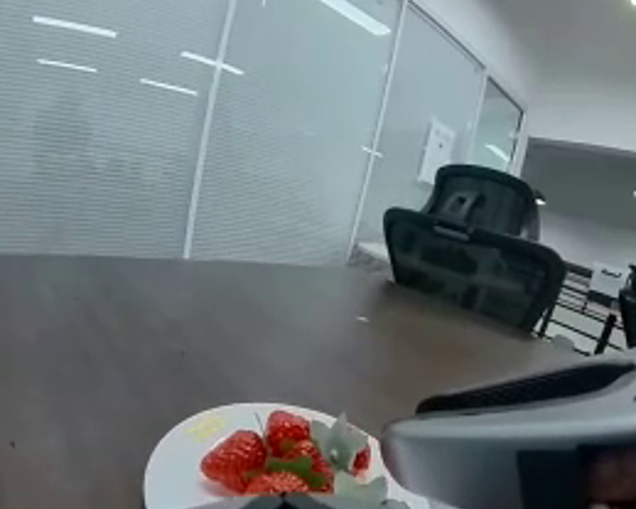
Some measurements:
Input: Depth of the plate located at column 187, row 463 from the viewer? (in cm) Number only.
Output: 17.3
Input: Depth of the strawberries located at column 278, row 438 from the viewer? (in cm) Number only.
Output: 18.9
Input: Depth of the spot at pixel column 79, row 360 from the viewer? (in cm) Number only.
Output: 25.9
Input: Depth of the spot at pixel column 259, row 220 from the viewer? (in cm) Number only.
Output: 192.8
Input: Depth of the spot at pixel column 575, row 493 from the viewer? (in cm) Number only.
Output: 7.9
